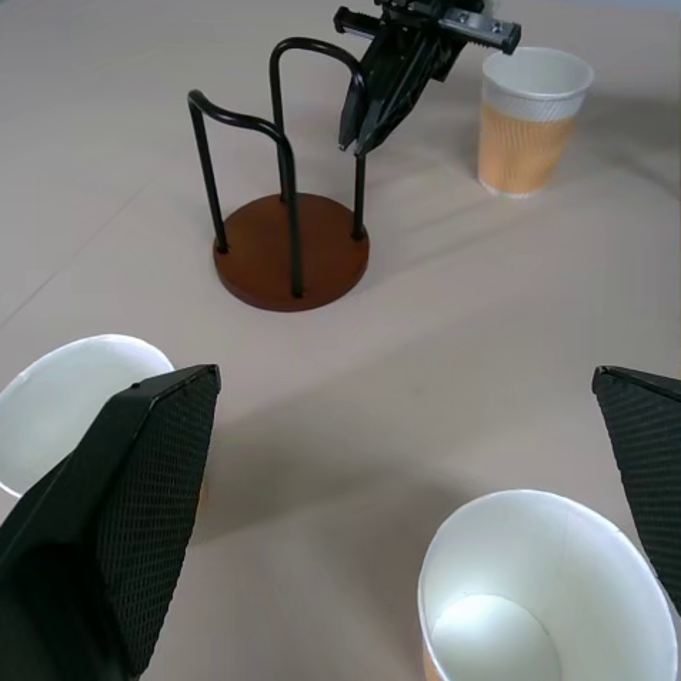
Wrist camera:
[request] What's the real length of the yellow-tan ribbed paper cup at (524,144), longest dimension?
[reply] 3.9 inches
[request] Measure the width of the yellow-tan ribbed paper cup at (524,144) from the image.
[reply] 2.3 inches
[request] Work out how far the holder is from the camera's viewpoint.
[reply] 14.1 inches
[request] How far is the holder at (309,273) away from the yellow-tan ribbed paper cup at (524,144)?
[reply] 6.7 inches
